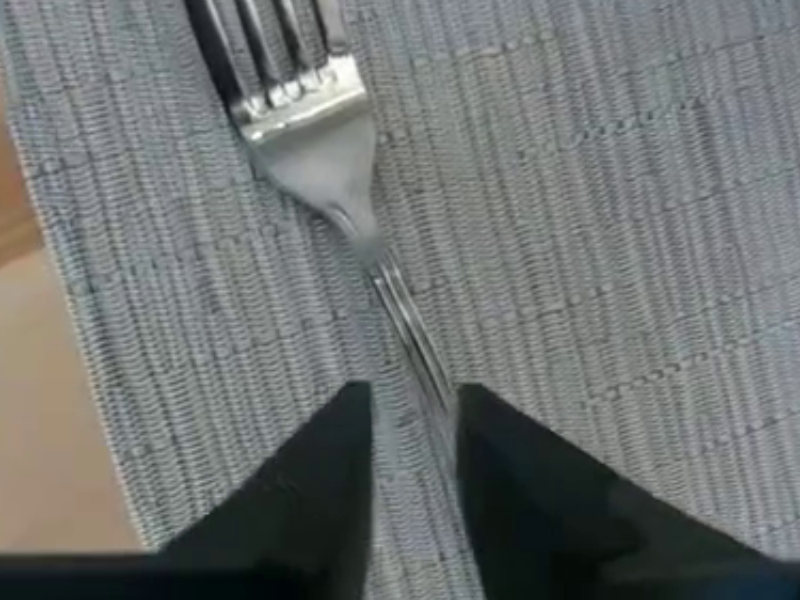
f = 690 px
The gripper should point straight at the silver fork at pixel (306, 114). How far must it move in each in-plane direction?
Options: 2 cm left, 4 cm down | 2 cm left, 4 cm up
Answer: 2 cm left, 4 cm up
The silver fork at pixel (306, 114) is how far from the camera?
Options: 5 cm | 21 cm | 8 cm | 13 cm
Answer: 13 cm
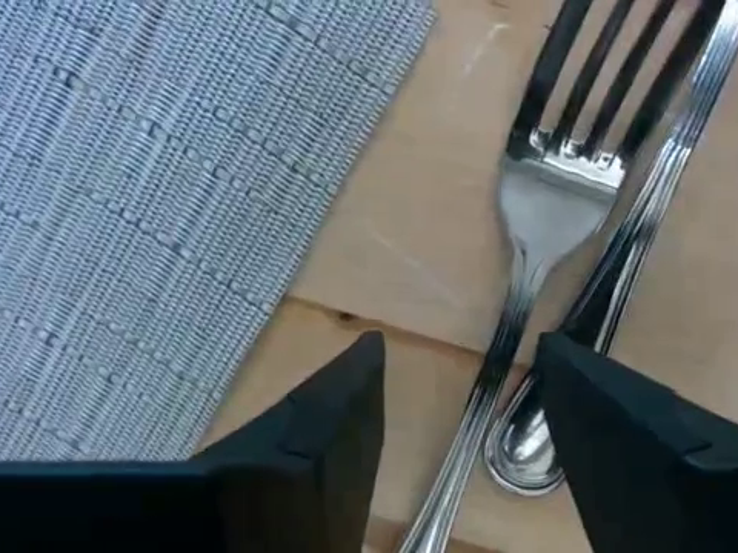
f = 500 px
The gripper should point straight at the fork at pixel (535, 231). How far must it move in each in-plane direction?
Options: 1 cm right, 3 cm down | 1 cm right, 3 cm up
Answer: 1 cm right, 3 cm up
The fork at pixel (535, 231) is how far from the camera?
Options: 6 cm | 20 cm | 11 cm
Answer: 11 cm
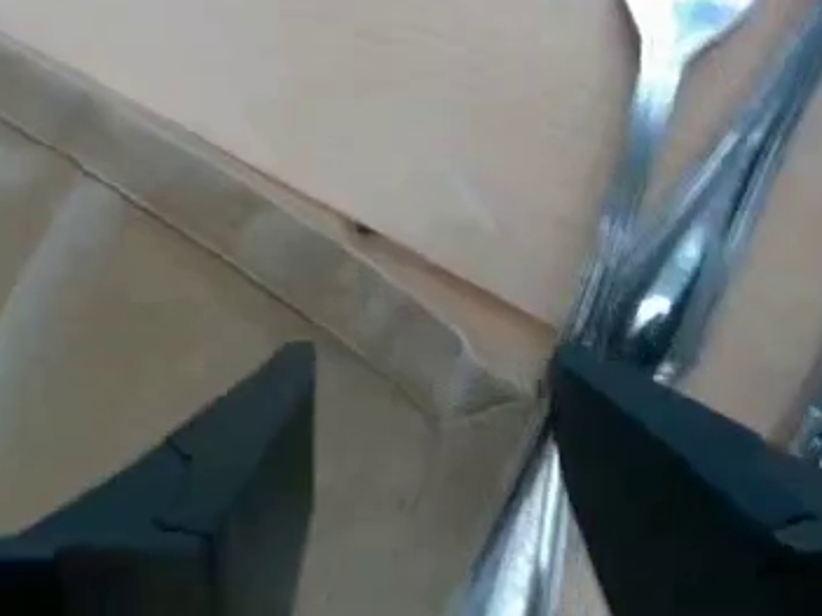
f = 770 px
The gripper should point straight at the fork at pixel (668, 59). How far must it move in each in-plane direction?
Options: 4 cm left, 4 cm down | 4 cm left, 4 cm up | 4 cm right, 4 cm down | 4 cm right, 4 cm up
Answer: 4 cm right, 4 cm up
The fork at pixel (668, 59) is how far from the camera?
Options: 14 cm | 29 cm
Answer: 14 cm
